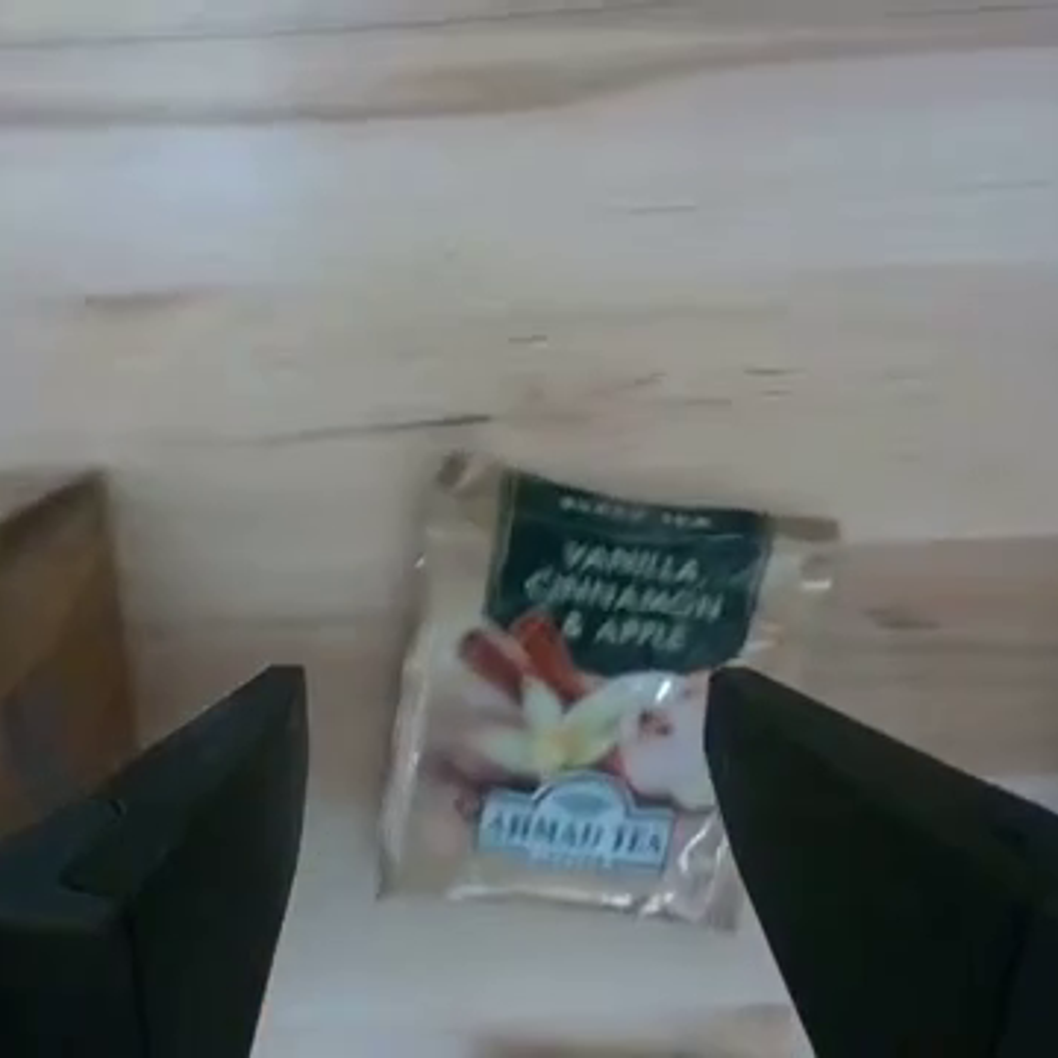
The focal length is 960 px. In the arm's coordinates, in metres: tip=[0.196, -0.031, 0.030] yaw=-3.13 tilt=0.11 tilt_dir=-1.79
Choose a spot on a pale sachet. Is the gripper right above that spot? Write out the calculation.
Pale sachet: at (606, 692)
Where the gripper would land: (479, 576)
Gap right in the image ~ 0.022 m
Gap up in the image ~ -0.019 m
Image right, in the arm's axes = (cos(yaw), sin(yaw)) = (cos(-3.13), sin(-3.13)) = (-1.000, -0.012)
Image up, in the arm's axes = (-sin(yaw), cos(yaw)) = (0.012, -1.000)
Move = gap right * image right + gap up * image up = 0.022 * (-1.000, -0.012) + (-0.019) * (0.012, -1.000) = (-0.022, 0.019) m
New position = tip + move = (0.196, -0.031) + (-0.022, 0.019) = (0.174, -0.012) m
Length of the move = sqrt((-0.022)**2 + 0.019**2) = 0.029 m
Lined up (within 0.02 m)? 0.029 >= 0.02, so no
